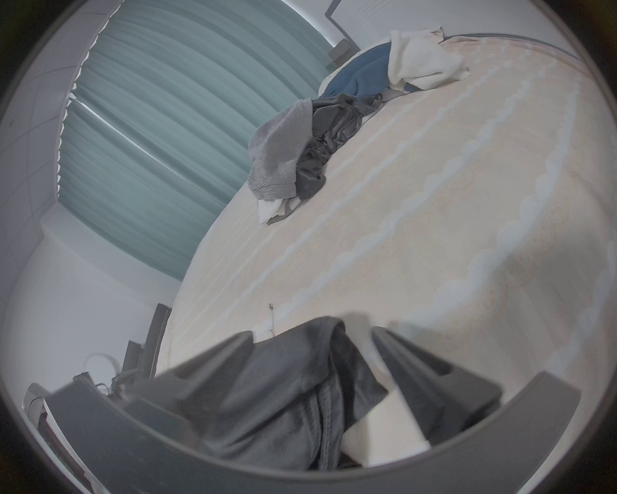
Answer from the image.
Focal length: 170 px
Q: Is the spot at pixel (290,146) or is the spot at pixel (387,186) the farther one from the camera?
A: The spot at pixel (290,146)
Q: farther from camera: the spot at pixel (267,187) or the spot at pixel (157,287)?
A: The spot at pixel (157,287)
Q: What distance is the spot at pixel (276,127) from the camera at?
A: 23.8 centimetres
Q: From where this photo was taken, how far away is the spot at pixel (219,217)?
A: 117.4 centimetres
